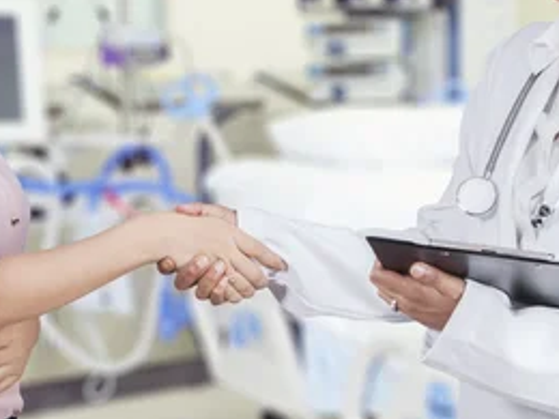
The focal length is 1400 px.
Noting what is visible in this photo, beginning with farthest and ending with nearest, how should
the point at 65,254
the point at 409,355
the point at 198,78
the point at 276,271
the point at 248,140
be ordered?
the point at 248,140 > the point at 198,78 > the point at 409,355 > the point at 276,271 > the point at 65,254

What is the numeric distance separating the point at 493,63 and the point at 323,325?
1.67m

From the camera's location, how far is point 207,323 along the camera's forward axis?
363 cm

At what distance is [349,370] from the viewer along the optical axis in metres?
3.06

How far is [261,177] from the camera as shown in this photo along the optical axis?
338cm

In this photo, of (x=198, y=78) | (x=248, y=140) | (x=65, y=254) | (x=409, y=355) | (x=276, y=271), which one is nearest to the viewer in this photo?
(x=65, y=254)

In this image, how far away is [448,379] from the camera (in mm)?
2759

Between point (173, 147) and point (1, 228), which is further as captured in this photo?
point (173, 147)

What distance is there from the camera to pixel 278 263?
162cm

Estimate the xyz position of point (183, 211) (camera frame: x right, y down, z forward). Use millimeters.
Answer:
(-110, 2, 1609)

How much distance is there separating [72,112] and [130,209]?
2.81 ft

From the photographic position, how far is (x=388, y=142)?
3.17m

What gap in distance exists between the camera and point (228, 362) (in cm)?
359

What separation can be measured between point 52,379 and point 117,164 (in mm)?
934

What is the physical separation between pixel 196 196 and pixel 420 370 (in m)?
2.48

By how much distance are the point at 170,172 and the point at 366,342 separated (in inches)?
86.8

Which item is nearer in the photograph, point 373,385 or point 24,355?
point 24,355

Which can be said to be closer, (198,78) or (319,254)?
(319,254)

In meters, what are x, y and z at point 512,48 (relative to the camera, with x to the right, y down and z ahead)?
(0.27, -0.18, 1.59)

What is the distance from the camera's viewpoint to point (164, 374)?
5.47 meters

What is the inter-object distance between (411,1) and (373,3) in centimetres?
13

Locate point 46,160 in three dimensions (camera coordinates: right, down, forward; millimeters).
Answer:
(-790, -168, 4751)

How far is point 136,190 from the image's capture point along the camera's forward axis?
4.48 meters
